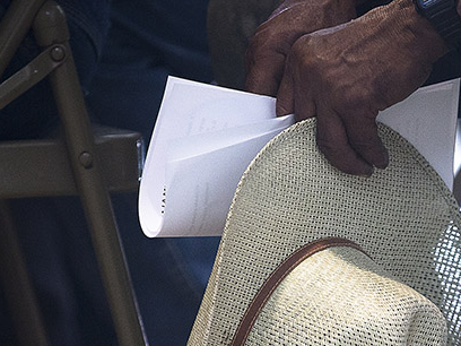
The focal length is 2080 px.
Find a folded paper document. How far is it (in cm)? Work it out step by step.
Location: (240, 135)
Edge pixels: (145, 169), (457, 110)
Span in pixels = √((457 - 145)² + (169 - 110)²) = 318 px
Physical span ≈ 25.4 cm
Distance = focal length × physical span / span in pixels = 2080 × 25.4 / 318 = 166.1 cm
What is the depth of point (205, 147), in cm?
165.4
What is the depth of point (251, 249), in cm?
162.7
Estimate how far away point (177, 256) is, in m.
2.17
